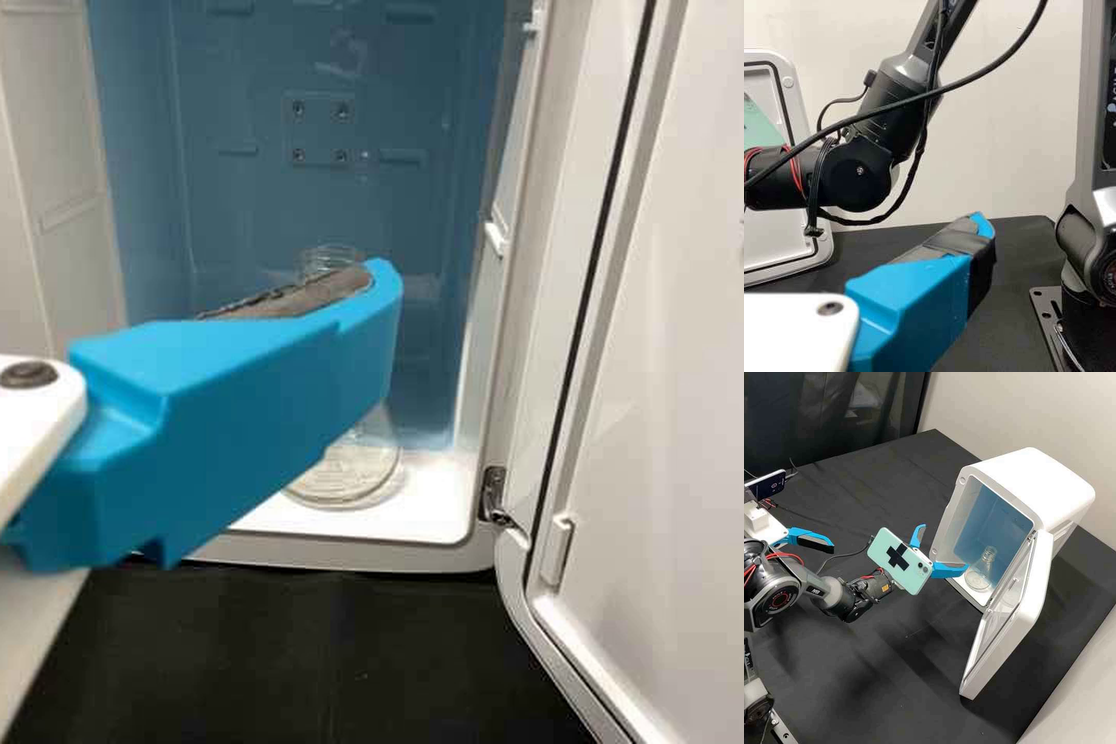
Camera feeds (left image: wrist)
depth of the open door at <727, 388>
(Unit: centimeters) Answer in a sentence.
Measured from the camera, the open door at <727, 388> is 21.3cm away.

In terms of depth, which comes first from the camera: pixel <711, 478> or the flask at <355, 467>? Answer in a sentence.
Between pixel <711, 478> and the flask at <355, 467>, the one closer to the camera is pixel <711, 478>.

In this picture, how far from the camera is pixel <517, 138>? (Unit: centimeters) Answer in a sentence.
Pixel <517, 138> has a depth from the camera of 29.0cm.

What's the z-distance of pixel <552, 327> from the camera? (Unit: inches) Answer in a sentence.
In camera coordinates, pixel <552, 327> has a depth of 11.0in.

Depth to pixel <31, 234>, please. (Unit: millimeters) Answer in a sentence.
Pixel <31, 234> appears at a camera distance of 327mm.

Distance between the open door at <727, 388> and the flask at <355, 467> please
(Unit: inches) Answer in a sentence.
The segment joining the open door at <727, 388> and the flask at <355, 467> has a length of 9.6in.

